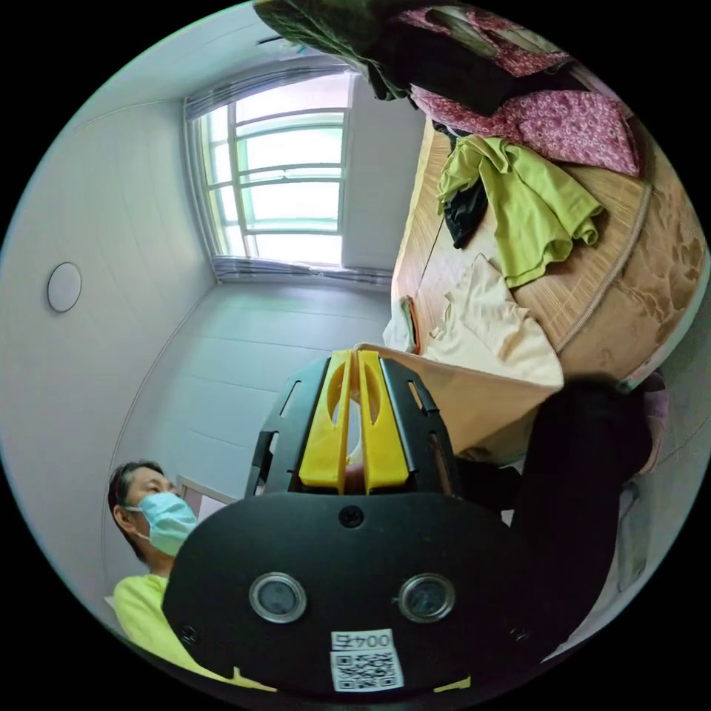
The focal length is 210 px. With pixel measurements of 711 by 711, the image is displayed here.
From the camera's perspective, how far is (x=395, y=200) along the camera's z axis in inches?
86.00

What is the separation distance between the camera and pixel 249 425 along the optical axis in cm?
208.1

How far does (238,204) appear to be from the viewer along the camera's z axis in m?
2.38

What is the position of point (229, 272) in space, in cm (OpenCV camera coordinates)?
(-237.0, -169.6, 321.1)

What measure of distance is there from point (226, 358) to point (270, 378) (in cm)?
77.9

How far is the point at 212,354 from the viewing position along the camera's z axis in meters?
2.53

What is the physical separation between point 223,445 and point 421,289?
8.030ft

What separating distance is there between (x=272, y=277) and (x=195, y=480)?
3.23 m

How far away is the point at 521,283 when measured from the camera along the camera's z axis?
385 millimetres

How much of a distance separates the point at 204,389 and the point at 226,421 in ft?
1.96

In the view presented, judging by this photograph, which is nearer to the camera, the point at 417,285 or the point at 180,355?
the point at 417,285

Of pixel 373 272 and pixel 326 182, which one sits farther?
pixel 373 272

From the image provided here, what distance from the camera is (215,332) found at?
2742mm

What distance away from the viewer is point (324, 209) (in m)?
2.55

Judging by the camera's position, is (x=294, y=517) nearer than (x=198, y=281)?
Yes

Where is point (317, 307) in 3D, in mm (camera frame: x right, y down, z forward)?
(-616, -864, 3112)

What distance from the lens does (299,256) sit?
3.16 m

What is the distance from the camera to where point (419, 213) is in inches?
53.14

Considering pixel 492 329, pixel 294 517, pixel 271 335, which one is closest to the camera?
pixel 294 517

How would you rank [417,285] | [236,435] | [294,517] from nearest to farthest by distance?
[294,517]
[417,285]
[236,435]

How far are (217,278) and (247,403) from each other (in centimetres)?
281.4

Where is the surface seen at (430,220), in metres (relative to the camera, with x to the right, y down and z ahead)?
(0.475, -0.917, 1.092)

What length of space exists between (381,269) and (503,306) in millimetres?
2965
